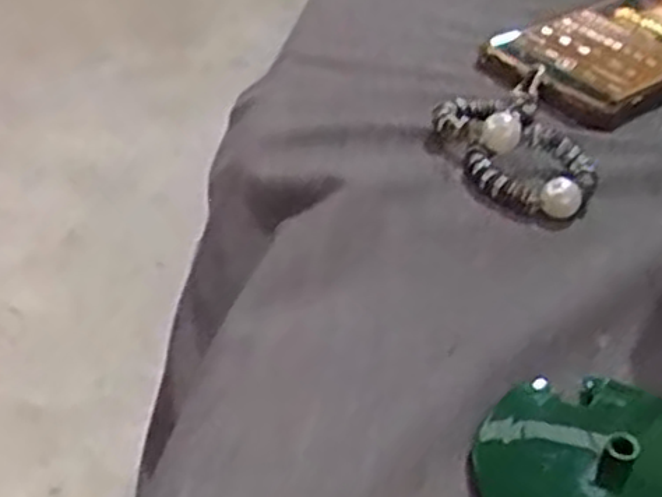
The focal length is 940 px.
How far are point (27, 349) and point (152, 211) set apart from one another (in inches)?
11.51

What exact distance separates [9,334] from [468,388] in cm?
105.7

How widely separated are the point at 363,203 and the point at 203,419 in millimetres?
117

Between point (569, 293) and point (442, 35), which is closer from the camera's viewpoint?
point (569, 293)

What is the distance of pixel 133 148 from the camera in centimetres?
152.0

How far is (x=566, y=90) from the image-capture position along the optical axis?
1.392 feet

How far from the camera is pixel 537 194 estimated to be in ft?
1.182

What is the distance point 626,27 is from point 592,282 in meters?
0.207

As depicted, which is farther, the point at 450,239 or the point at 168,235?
the point at 168,235

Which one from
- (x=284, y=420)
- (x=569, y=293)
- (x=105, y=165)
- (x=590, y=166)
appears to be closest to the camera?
(x=284, y=420)

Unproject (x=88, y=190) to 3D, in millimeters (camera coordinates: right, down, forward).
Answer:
(-373, -89, 1460)

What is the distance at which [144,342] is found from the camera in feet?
3.963

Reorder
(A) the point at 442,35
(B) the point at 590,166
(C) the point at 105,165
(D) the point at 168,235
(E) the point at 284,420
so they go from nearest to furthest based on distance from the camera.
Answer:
(E) the point at 284,420 → (B) the point at 590,166 → (A) the point at 442,35 → (D) the point at 168,235 → (C) the point at 105,165

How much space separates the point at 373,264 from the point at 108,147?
4.173 feet

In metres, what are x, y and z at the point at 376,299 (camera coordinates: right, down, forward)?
(0.015, 0.017, 0.314)

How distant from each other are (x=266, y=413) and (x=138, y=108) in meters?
1.376

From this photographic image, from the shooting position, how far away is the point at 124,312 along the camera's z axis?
1247 millimetres

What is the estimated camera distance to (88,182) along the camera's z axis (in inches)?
58.09

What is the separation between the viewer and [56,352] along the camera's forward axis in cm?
122.1

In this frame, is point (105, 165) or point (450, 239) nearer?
point (450, 239)

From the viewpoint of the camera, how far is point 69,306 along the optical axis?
1.264 metres

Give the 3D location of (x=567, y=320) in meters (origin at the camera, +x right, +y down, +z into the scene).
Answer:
(0.081, 0.025, 0.318)

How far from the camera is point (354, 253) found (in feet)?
1.097
